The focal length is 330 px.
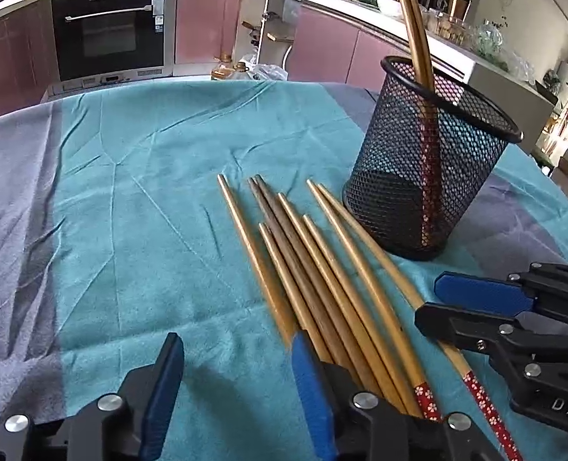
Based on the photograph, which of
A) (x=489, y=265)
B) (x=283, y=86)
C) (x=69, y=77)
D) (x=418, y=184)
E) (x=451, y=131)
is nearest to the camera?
(x=451, y=131)

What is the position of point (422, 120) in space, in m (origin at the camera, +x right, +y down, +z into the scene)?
(0.067, -0.052, 0.138)

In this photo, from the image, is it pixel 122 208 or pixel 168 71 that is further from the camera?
pixel 168 71

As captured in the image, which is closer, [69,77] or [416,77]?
[416,77]

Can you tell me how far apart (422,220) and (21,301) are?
209 mm

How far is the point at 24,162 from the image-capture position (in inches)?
6.75

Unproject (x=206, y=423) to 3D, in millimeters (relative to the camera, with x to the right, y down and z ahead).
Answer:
(-27, 71, 102)

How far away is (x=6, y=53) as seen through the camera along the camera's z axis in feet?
3.005

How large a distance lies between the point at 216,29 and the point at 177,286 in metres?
2.357

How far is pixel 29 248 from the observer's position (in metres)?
0.131

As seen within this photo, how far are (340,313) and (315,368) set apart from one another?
57 millimetres

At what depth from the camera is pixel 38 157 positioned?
0.177 meters

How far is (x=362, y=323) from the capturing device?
0.145 meters

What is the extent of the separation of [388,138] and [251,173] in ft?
0.300

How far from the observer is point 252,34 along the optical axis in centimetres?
164.2

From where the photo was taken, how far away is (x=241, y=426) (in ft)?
0.341

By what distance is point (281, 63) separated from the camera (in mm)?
1524

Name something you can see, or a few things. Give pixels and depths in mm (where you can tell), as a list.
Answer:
- oven [107,32]: 1623 mm
- black mesh cup [419,180]
